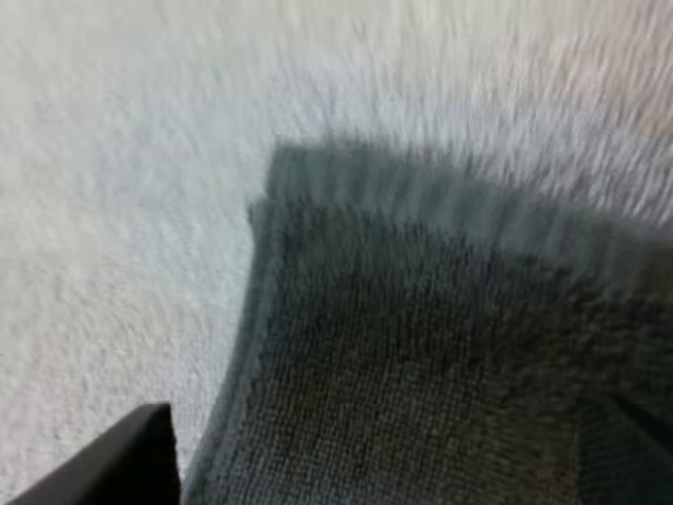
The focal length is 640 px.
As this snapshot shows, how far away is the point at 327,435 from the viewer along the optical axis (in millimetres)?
188

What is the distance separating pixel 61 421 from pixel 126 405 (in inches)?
1.14

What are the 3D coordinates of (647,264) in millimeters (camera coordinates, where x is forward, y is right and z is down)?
(162, 76, 1)

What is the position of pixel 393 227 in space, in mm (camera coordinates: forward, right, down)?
(183, 14, -10)

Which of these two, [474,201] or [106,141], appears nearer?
[474,201]

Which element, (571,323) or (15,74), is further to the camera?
(15,74)

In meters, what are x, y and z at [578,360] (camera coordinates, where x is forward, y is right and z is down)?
(0.166, 0.060, 0.025)

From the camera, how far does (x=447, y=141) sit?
0.591 feet

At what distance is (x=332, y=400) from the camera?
7.40 inches

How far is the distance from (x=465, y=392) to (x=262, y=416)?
0.062 metres

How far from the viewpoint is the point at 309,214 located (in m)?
0.192

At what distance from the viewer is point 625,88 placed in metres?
0.165

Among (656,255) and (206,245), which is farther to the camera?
(206,245)

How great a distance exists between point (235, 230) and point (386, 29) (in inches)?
2.98

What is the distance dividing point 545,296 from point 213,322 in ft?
0.337

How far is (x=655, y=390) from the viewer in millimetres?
160

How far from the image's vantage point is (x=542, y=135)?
0.564ft

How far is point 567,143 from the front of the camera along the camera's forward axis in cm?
17.0

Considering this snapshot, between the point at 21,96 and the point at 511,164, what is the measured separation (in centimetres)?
17.2

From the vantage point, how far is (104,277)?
0.220 meters

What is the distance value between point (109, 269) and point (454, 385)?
12.2 cm
